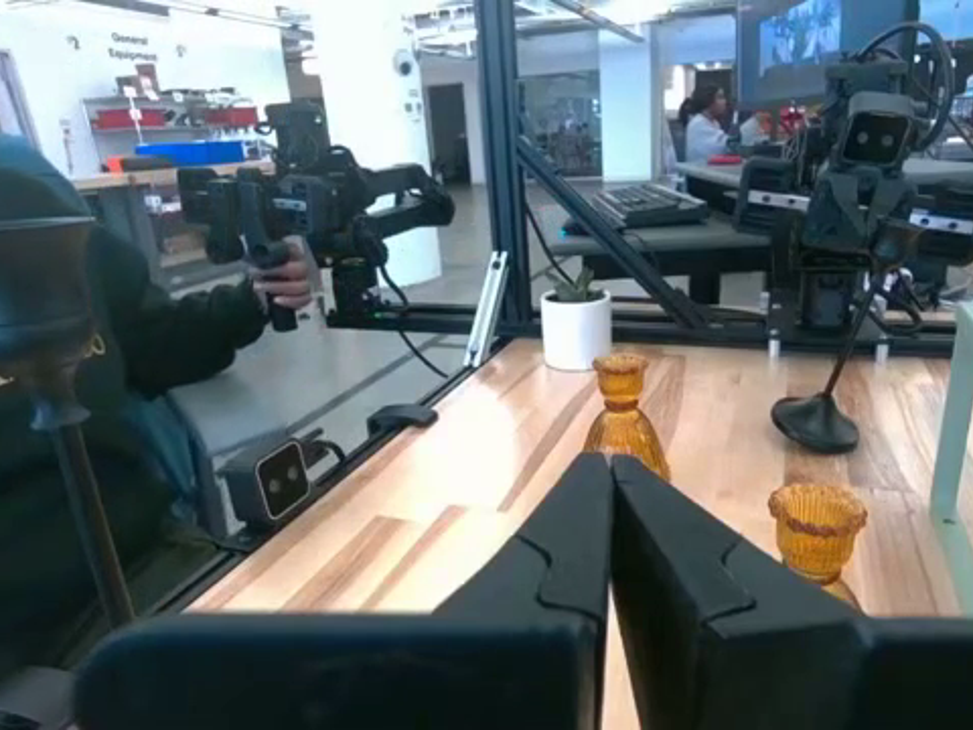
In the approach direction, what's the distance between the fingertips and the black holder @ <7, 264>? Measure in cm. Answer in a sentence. Depth-wise, along the approach, the black holder @ <7, 264> lies in front of the fingers by 4.0 cm.
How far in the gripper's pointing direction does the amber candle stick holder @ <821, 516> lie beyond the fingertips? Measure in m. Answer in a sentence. The gripper's remaining advance to be level with the amber candle stick holder @ <821, 516> is 0.137 m.
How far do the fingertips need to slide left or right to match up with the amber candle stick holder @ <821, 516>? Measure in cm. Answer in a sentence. Taken left-right from the claw, the amber candle stick holder @ <821, 516> is located 10.2 cm to the right.
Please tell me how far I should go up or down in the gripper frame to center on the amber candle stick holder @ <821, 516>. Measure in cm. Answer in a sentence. The TCP, moving up or down in gripper coordinates to center on the amber candle stick holder @ <821, 516>, needs to go 9.6 cm down.
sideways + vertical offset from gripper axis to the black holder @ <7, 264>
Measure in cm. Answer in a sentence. The alignment correction needed for the black holder @ <7, 264> in the gripper frame is 12.3 cm to the left and 2.8 cm up.
